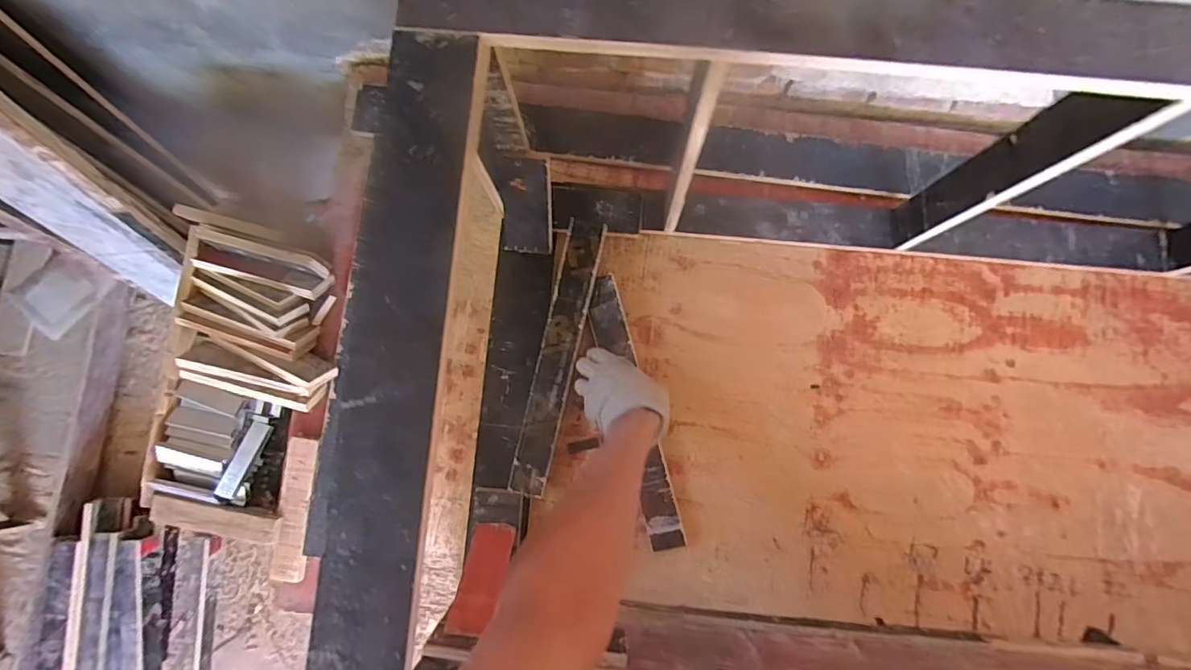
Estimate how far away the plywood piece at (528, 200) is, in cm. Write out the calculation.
Edges: (525, 157), (528, 253)
True span ≈ 12.6 cm
Span in pixels = √((528 − 525)² + (253 − 157)²) = 96 px
Focal length ≈ 520 px
Distance = focal length × true span / span in pixels = 520 × 12.6 / 96 = 68.2 cm
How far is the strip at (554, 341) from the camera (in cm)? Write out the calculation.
Edges: (589, 227), (525, 495)
True span ≈ 37.2 cm
Span in pixels = √((589 − 525)² + (495 − 227)²) = 276 px
Distance = focal length × true span / span in pixels = 520 × 37.2 / 276 = 70.1 cm
